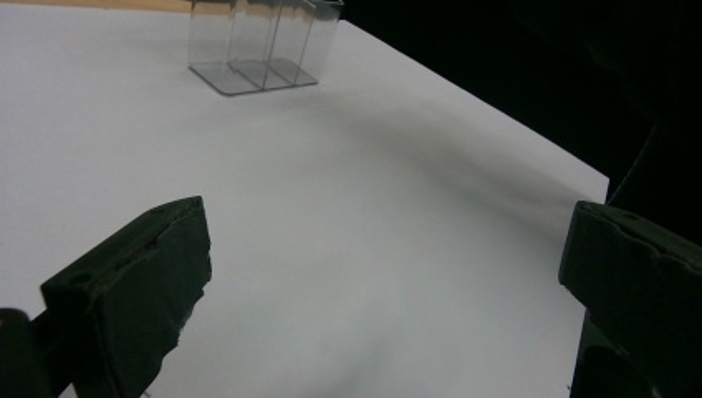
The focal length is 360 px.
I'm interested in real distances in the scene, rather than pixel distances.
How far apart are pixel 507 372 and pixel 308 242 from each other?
5.24 inches

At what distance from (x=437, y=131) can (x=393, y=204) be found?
0.567ft

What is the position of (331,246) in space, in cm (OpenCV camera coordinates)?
(-1.2, 2.9, 22.3)

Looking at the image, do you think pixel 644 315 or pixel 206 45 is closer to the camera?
pixel 644 315

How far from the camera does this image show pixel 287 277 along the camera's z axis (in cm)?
19.4

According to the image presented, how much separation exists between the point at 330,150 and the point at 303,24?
122 millimetres

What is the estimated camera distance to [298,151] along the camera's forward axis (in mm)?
288

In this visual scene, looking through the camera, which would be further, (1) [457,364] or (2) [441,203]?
(2) [441,203]

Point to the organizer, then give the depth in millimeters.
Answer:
(255, 42), 302 millimeters

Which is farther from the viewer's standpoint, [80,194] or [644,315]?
[80,194]

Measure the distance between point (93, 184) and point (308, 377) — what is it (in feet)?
0.507

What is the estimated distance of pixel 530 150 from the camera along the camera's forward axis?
48.0 cm

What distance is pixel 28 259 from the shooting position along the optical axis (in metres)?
0.155

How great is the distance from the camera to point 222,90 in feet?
1.024

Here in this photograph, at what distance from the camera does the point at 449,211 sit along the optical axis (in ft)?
0.981

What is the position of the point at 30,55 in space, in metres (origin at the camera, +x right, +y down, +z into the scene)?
(-0.235, -0.105, 0.262)

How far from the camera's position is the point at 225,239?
0.199m

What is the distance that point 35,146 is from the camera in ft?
0.660
